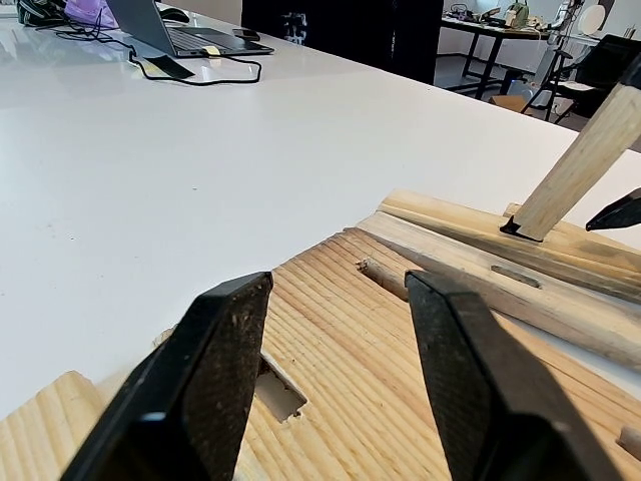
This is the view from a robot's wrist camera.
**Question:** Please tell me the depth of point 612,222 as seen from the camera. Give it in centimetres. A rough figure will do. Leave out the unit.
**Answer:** 21

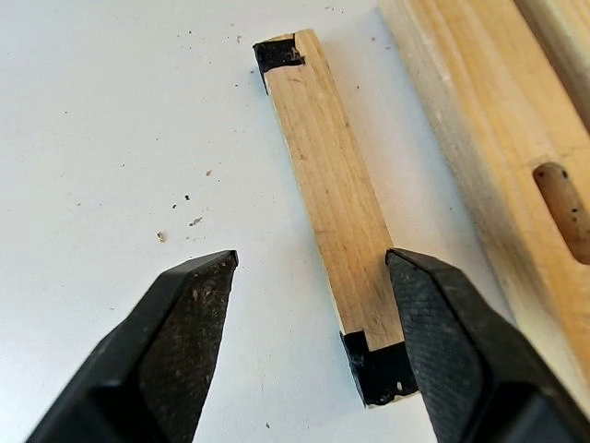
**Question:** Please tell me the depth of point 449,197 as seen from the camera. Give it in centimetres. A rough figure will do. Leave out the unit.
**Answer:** 12

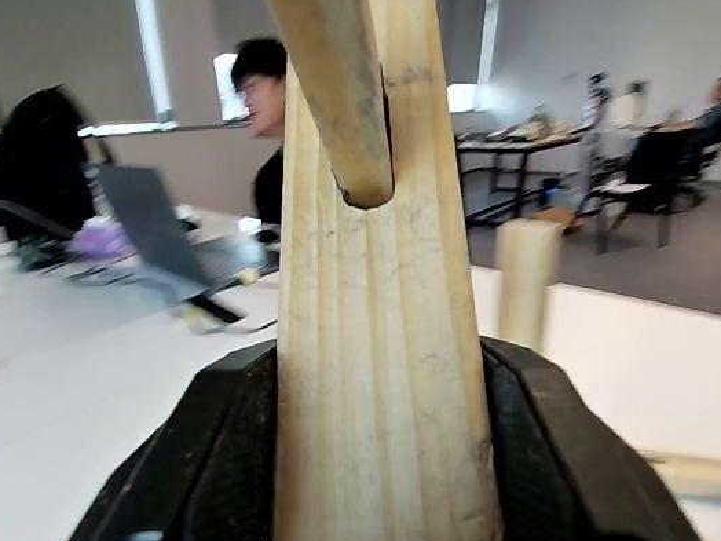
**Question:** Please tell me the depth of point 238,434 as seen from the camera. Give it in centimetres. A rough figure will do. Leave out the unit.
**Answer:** 6

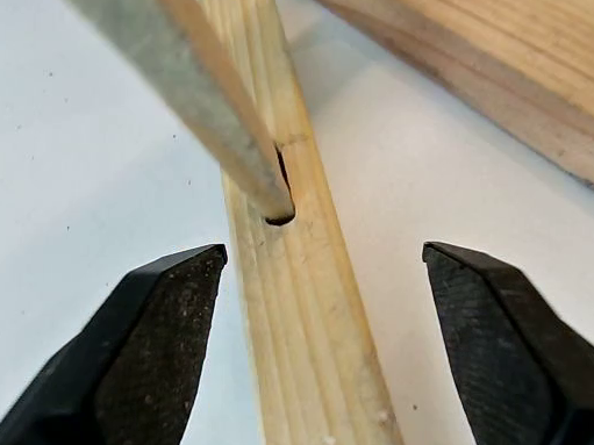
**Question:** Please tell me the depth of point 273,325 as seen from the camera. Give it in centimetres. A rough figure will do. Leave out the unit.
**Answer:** 10

